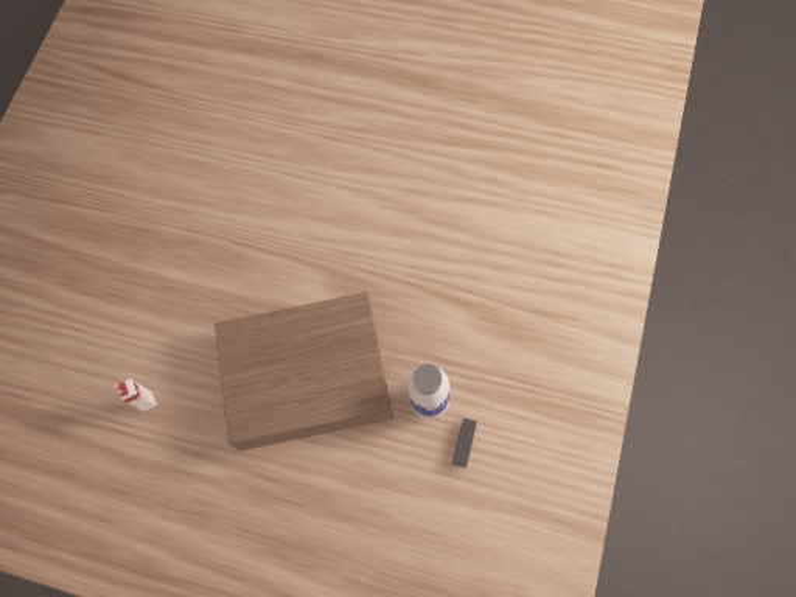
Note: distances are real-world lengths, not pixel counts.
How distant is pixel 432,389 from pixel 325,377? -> 133 mm
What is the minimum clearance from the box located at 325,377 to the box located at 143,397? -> 90 mm
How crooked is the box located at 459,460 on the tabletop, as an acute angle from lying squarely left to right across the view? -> 75 degrees
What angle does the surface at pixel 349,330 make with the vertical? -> 90 degrees
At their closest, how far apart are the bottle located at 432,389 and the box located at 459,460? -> 22 mm
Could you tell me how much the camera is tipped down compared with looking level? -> 69 degrees
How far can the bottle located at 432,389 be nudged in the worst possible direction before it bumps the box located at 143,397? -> 296 mm
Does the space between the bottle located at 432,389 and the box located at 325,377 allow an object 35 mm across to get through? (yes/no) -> no
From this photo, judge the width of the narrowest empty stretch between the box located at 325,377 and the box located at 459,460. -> 76 mm
